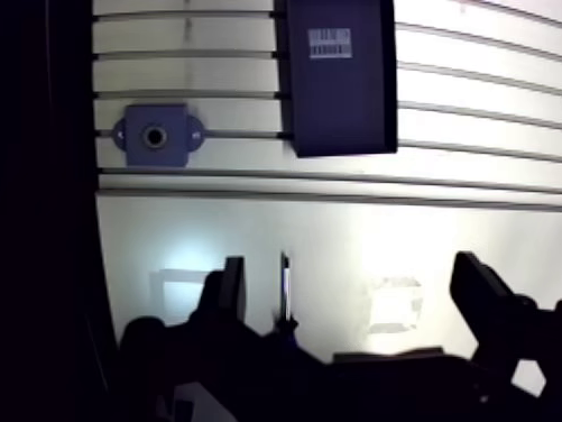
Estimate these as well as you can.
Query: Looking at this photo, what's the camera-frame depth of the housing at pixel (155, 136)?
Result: Estimated at 50.3 cm.
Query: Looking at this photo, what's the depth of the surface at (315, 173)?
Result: Estimated at 55.0 cm.
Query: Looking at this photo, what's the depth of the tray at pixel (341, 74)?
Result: Estimated at 49.8 cm.
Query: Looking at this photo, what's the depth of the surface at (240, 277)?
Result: Estimated at 15.0 cm.
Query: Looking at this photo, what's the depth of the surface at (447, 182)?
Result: Estimated at 56.0 cm.
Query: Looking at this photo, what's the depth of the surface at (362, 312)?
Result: Estimated at 61.0 cm.
